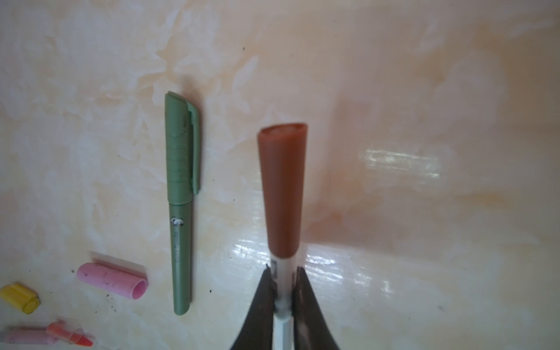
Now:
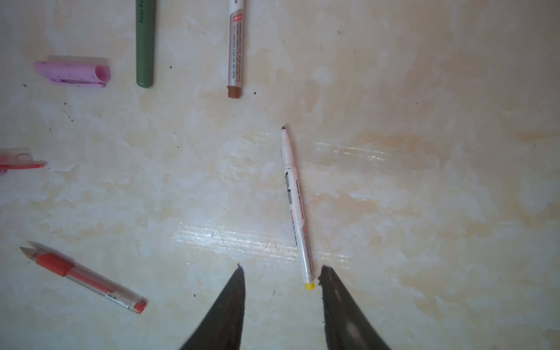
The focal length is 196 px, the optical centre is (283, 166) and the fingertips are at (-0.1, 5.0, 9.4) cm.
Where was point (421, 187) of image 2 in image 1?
out of view
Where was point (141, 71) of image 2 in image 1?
[179, 302]
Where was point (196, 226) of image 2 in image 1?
out of view
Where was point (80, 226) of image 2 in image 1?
out of view
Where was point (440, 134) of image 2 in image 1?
out of view
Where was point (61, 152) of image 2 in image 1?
[106, 333]
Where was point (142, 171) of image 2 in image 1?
out of view
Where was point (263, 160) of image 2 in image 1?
out of view
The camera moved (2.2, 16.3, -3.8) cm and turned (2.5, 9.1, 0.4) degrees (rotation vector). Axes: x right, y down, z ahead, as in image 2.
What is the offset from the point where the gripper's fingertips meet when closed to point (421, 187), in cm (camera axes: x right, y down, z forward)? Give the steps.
Same point in image 1: out of view, so can't triangulate
Depth ~ 15.5 cm
Right of the camera ~ 10.9 cm
Down from the camera ~ 1.5 cm
Offset = (right, down, depth) - fingertips = (10.9, 1.5, 15.5) - (-0.1, 5.0, 9.4) = (11.0, -3.5, 6.1) cm
Between the fingers? no
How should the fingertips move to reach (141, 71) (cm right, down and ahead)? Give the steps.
Same point in image 1: (179, 302)
Lens distortion: small
With the camera's turn undone = (179, 302) rotated by (-2.5, -9.1, -0.4) degrees = (131, 332)
Shift in y = 332 - 71 = 261 px
Pixels from centre = 332 - 166 = 166 px
Depth = (focal length * move down - pixels from centre * move ahead) / shift = (196 * 16.3 - 166 * (-3.8)) / 261 = (3194.8 - (-630.8)) / 261 = 3825.6 / 261 = 14.7 cm
Right of the camera ~ -10.7 cm
Down from the camera ~ -6.6 cm
Offset = (right, down, depth) - fingertips = (-10.7, -6.6, 14.7) - (-0.1, 5.0, 9.4) = (-10.6, -11.6, 5.3) cm
Between the fingers? no
